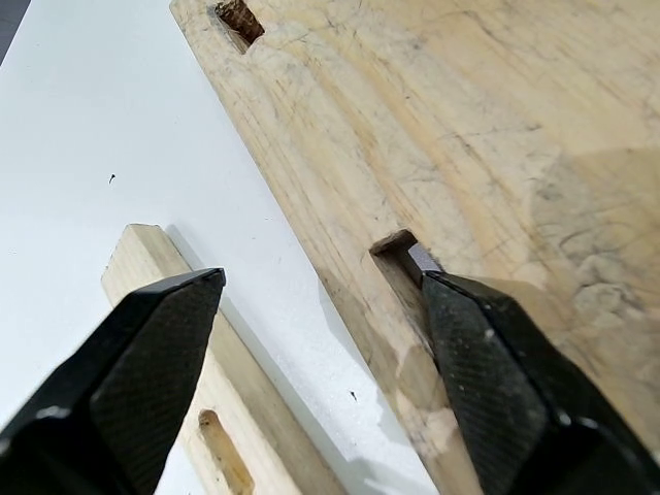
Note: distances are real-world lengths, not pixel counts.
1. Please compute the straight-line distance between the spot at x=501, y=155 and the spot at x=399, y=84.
4.0cm
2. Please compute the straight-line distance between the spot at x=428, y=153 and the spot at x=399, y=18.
5.1cm
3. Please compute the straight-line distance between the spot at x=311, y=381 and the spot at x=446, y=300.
6.6cm
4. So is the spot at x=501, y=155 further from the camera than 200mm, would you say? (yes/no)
no
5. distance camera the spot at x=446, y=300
8.2cm
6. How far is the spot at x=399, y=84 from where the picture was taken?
10.2cm
